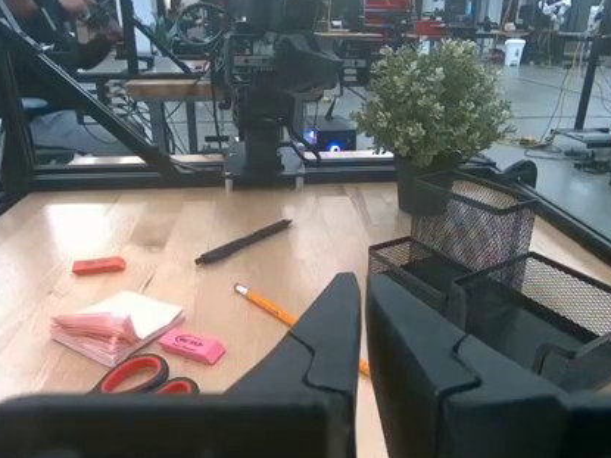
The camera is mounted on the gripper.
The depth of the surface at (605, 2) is 347 centimetres.
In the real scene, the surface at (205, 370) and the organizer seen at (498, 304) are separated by 25 centimetres, point to point.
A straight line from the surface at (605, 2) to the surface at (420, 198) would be 407 centimetres long.
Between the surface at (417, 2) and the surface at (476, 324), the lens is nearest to the surface at (476, 324).
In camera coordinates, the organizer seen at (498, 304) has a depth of 40 centimetres.
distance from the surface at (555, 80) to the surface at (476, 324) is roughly 429 centimetres
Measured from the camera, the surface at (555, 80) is 394 centimetres away.
